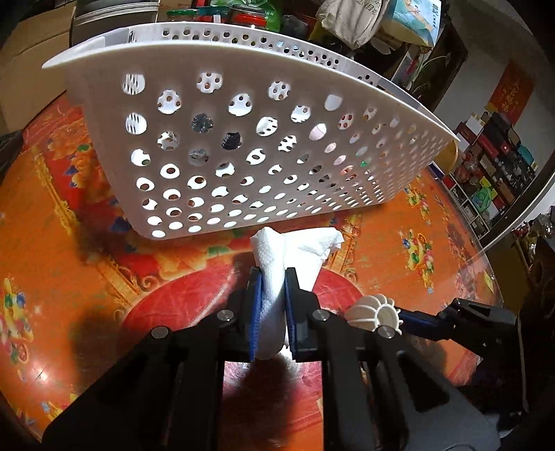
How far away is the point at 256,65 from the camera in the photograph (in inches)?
1.97

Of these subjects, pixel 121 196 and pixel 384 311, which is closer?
pixel 121 196

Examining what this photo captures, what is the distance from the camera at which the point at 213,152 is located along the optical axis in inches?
3.05

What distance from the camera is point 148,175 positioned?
0.076 metres

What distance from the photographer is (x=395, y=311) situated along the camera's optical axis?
0.113m

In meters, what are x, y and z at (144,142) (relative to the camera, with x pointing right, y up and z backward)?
(-0.044, 0.027, -0.061)

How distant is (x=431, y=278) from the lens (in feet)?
0.633

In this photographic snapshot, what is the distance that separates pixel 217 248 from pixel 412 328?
15.9 centimetres

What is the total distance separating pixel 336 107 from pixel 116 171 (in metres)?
0.091

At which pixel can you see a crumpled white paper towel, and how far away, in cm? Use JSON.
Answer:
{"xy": [295, 253], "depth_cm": 13.3}

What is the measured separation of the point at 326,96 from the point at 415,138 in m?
0.087

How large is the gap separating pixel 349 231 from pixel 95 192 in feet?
0.777

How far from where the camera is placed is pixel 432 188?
34.7cm

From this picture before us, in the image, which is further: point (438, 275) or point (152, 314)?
point (438, 275)

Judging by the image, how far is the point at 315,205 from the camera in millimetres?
152

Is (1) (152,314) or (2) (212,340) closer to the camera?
(2) (212,340)

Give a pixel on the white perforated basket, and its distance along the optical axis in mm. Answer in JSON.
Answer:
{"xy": [242, 138], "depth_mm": 75}

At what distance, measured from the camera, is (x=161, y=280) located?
121mm

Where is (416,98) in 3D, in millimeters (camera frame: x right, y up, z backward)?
(1484, 1240, -1559)
